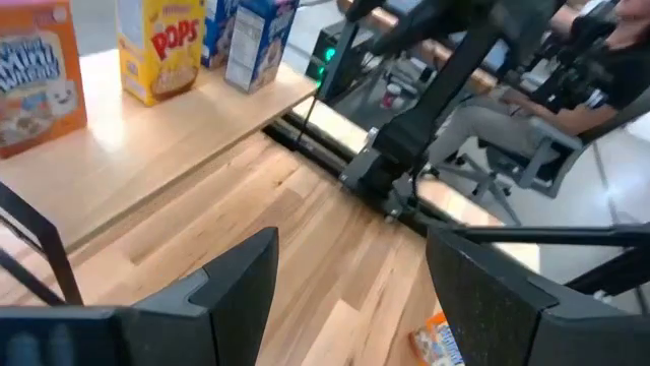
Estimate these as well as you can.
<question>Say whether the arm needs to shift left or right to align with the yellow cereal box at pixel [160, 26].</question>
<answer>Left, that's it.</answer>
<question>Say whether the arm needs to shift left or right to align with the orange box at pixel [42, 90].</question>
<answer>Left, that's it.</answer>
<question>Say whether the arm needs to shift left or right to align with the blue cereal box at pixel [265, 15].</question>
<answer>Left, that's it.</answer>
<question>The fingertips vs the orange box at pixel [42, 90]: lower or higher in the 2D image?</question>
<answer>The fingertips are lower in the 2D image.</answer>
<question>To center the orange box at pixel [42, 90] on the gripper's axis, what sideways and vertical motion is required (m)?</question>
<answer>Move 0.231 meters left and 0.038 meters up.</answer>
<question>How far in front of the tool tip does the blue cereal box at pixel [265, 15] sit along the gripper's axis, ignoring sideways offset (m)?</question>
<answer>0.306 meters along the approach axis.</answer>
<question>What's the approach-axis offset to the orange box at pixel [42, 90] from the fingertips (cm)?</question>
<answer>About 16.4 centimeters along the axis.</answer>
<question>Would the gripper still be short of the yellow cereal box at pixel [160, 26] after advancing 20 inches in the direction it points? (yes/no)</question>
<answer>No</answer>
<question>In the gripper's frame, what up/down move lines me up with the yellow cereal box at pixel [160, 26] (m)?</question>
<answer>Move 0.091 meters up.</answer>
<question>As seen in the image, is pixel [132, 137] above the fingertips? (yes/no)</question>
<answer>Yes.</answer>
